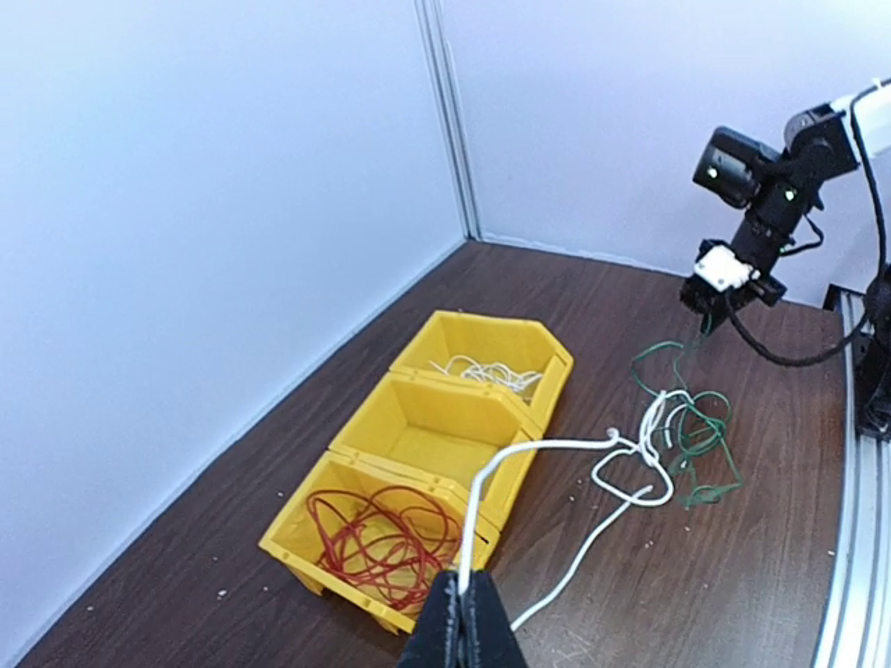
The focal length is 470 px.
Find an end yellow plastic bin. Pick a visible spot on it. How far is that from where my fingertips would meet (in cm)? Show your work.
Where the fingertips would meet: pixel (462, 591), depth ~ 9.3 cm
End yellow plastic bin: pixel (521, 344), depth ~ 56.3 cm
Forward = object depth - fingertip depth = 56.3 - 9.3 = 47.0 cm
Right of the fingertips ~ 7.6 cm
Down from the fingertips ~ -5.8 cm
Total distance = sqrt(forward**2 + right**2 + down**2) = sqrt(47.0**2 + 7.6**2 + (-5.8)**2) = 48.0 cm
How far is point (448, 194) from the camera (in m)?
0.893
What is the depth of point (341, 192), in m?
0.686
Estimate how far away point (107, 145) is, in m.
0.386
